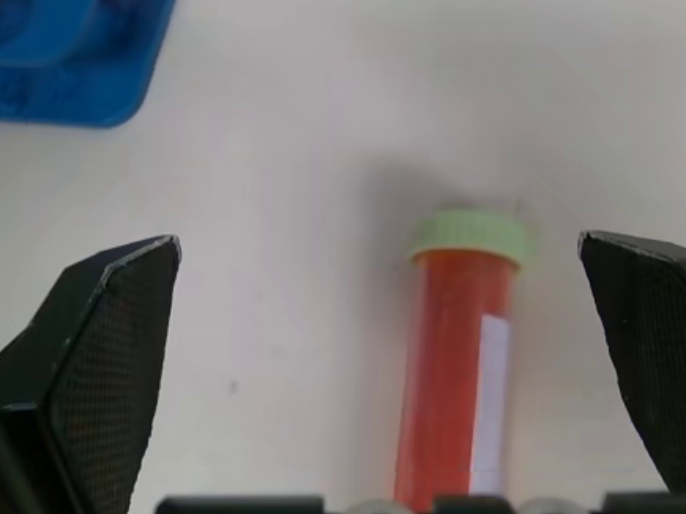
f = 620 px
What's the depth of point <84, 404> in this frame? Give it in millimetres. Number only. 68
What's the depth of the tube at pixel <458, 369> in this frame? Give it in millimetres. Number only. 174
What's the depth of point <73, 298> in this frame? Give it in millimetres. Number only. 73
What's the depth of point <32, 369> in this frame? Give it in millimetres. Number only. 63
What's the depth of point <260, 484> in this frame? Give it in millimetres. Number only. 192
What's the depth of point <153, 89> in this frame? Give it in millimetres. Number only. 246
